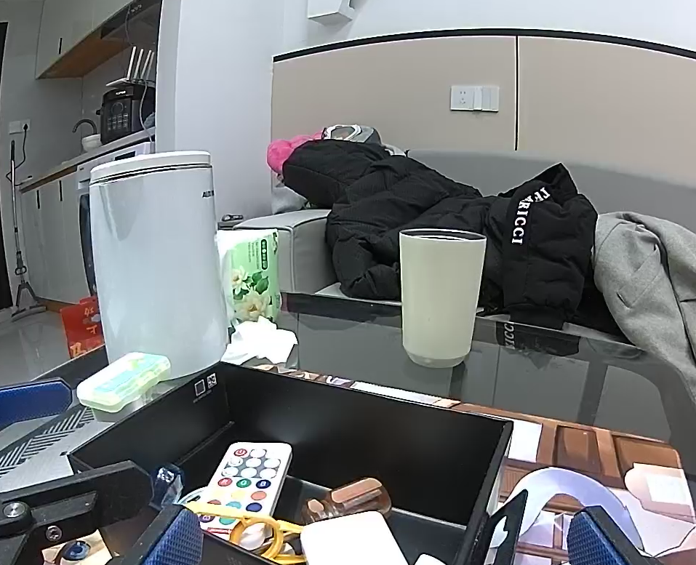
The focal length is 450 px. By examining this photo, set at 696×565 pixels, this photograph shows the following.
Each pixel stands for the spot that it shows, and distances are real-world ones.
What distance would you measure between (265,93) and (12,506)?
78.26 inches

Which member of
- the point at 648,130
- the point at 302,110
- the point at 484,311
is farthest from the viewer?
the point at 302,110

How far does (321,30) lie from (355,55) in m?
0.264

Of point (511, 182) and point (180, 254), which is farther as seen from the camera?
point (511, 182)

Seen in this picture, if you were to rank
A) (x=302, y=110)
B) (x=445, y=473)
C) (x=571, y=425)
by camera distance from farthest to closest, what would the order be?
(x=302, y=110) > (x=571, y=425) > (x=445, y=473)

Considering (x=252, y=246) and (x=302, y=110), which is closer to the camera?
(x=252, y=246)

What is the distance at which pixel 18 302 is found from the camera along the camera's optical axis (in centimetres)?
251.5

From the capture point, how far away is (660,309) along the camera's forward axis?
2.240 ft

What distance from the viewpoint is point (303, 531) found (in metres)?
0.181

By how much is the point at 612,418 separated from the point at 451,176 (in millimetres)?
1242

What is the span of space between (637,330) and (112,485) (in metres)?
0.828

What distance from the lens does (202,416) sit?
248 mm

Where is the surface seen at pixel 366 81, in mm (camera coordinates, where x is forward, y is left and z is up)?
(1638, -58, 801)

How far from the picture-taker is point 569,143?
1302 mm

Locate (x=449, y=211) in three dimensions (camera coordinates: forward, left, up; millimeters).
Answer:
(1102, -249, 186)

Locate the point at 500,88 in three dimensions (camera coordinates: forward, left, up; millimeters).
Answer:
(1390, -499, 702)

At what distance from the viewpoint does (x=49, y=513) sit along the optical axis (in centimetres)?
9.3

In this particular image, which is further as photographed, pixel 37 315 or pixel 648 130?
pixel 37 315

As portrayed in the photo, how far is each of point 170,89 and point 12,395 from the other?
156.7 centimetres

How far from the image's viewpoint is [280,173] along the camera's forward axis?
4.901ft

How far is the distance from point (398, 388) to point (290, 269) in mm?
656

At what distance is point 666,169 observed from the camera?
3.722ft

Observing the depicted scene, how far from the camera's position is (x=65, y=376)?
44.9 cm
